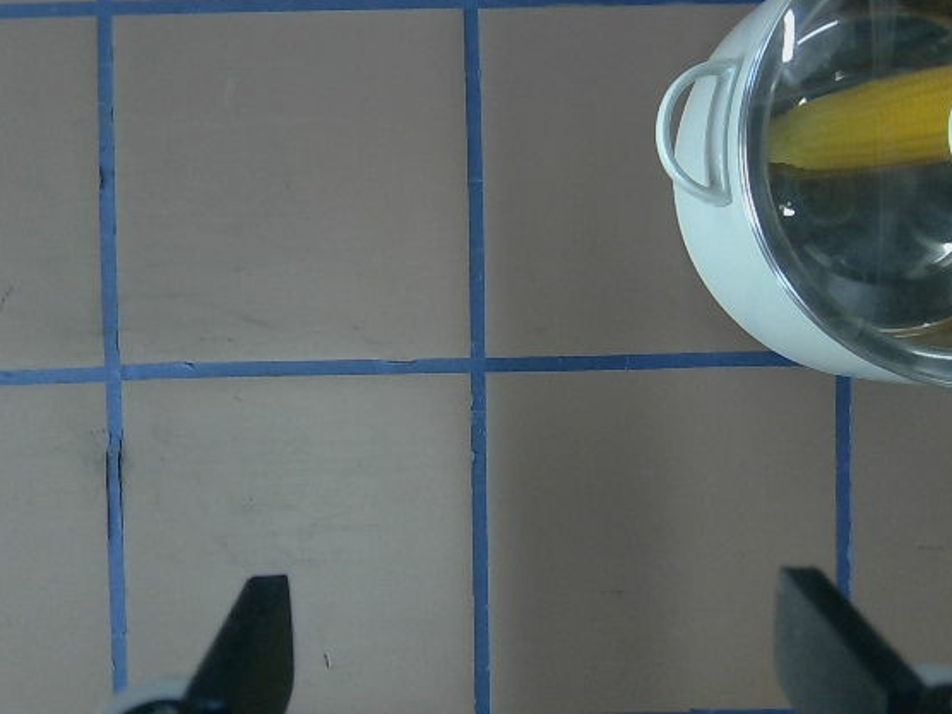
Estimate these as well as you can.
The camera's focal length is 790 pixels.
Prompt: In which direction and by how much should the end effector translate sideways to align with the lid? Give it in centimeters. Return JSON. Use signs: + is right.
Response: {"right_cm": 21.0}

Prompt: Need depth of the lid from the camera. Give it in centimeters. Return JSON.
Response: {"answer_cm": 43.2}

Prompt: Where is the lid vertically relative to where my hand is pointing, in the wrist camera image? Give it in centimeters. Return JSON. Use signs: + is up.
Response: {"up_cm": 12.5}

